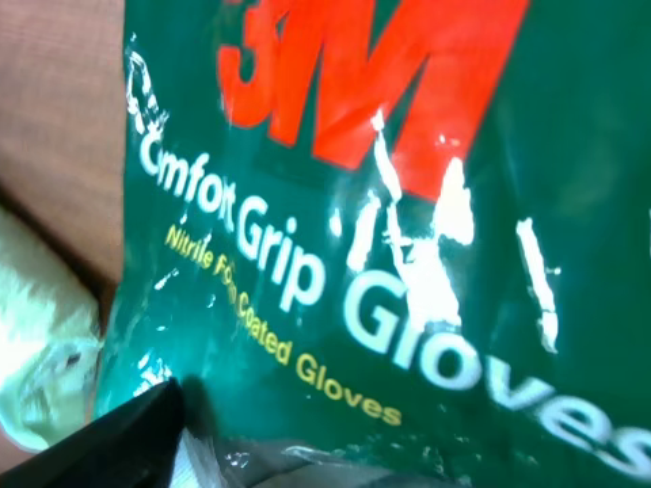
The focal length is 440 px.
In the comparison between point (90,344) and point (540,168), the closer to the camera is point (540,168).
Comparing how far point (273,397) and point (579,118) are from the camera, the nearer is point (579,118).
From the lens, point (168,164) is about 103 mm away.
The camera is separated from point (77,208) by 159 mm.
